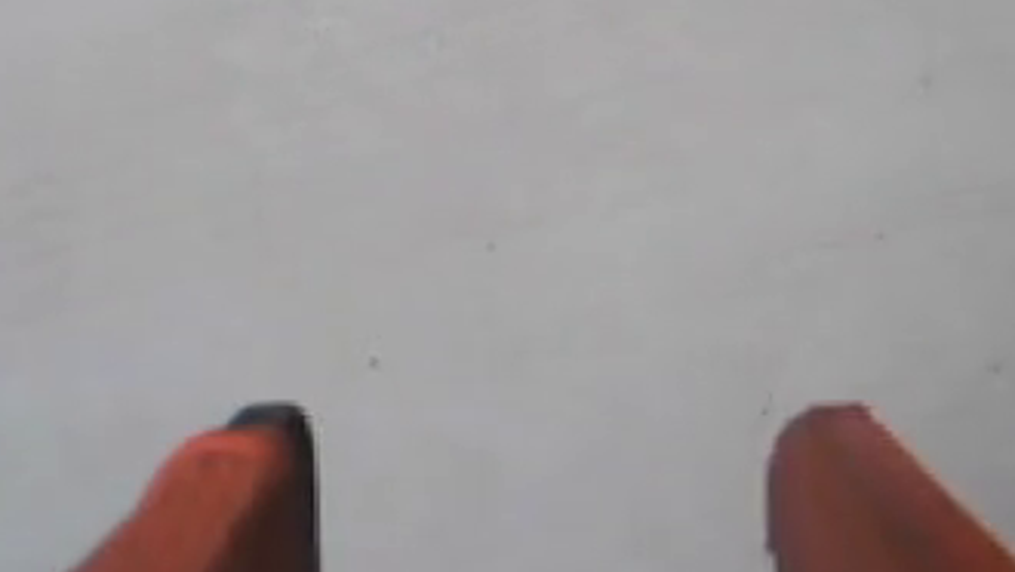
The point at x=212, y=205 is 0 cm above the table.
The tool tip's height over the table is 16 cm.
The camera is 28 cm above the table.
